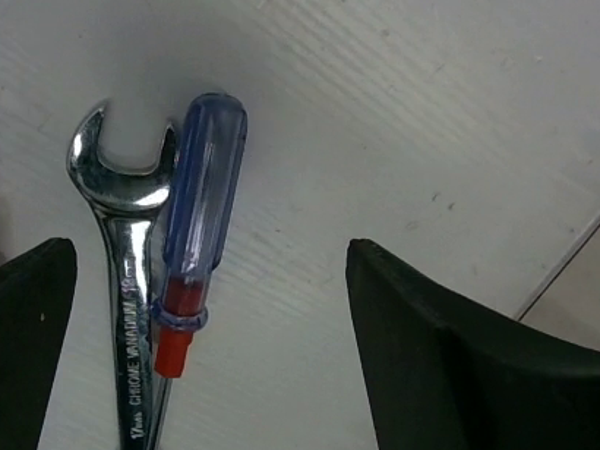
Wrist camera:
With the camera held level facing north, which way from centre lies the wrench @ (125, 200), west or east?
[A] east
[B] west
B
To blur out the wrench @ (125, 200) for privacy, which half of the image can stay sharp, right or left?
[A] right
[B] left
A
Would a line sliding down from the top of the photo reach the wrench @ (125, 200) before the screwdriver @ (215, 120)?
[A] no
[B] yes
A
